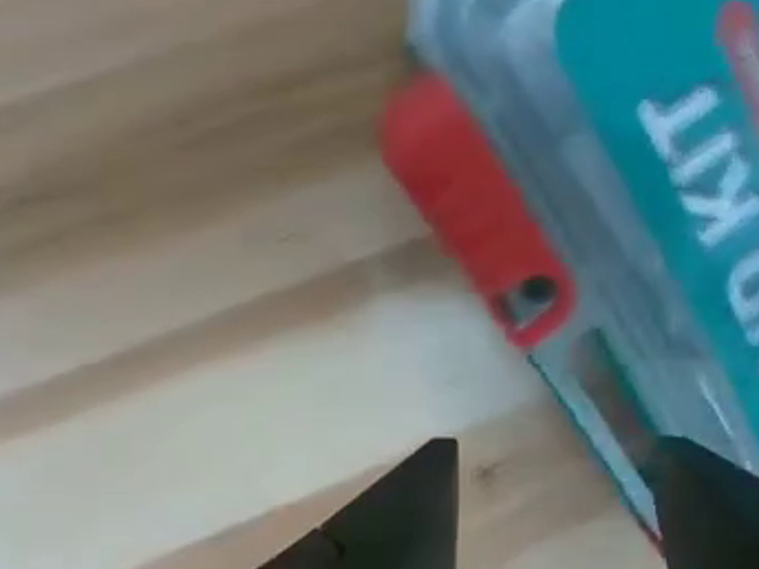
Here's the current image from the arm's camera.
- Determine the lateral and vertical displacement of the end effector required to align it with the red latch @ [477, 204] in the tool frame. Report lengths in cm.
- left 1.2cm / up 3.7cm
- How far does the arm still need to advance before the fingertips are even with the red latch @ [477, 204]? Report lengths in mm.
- roughly 11mm
